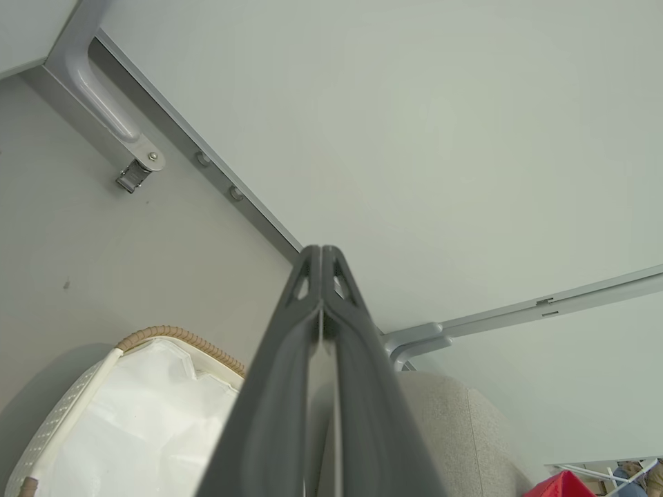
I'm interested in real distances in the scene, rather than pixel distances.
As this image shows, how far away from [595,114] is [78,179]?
77.1cm

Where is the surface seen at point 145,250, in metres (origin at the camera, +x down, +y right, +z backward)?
(0.003, -0.300, -0.525)

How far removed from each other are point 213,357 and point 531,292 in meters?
0.686

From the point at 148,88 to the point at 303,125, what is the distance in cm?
27.9

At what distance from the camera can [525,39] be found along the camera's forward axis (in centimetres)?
44.0

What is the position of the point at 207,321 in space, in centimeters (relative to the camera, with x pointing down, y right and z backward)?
(12.7, -21.6, -57.9)

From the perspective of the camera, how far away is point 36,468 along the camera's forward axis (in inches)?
9.09

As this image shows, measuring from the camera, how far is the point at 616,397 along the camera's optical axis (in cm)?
97.9

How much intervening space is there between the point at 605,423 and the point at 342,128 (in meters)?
1.251

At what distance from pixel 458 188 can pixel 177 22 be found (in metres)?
0.531

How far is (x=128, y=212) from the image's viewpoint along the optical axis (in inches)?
20.50

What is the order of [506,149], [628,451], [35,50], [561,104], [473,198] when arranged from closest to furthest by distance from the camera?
[35,50] < [561,104] < [506,149] < [473,198] < [628,451]

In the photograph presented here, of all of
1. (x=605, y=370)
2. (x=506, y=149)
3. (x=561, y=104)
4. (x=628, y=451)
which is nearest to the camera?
(x=561, y=104)

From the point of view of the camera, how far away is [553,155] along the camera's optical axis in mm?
546

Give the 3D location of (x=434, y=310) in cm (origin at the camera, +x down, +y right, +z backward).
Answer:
(15.1, 25.4, -84.7)

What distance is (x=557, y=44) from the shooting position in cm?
43.9

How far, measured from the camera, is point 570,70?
0.458 meters

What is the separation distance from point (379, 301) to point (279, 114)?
51.1 centimetres

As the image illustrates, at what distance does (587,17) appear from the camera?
41.3cm

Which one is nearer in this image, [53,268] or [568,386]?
[53,268]

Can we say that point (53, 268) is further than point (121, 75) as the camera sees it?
No

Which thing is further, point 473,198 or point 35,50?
point 473,198

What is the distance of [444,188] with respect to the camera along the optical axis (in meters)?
0.612
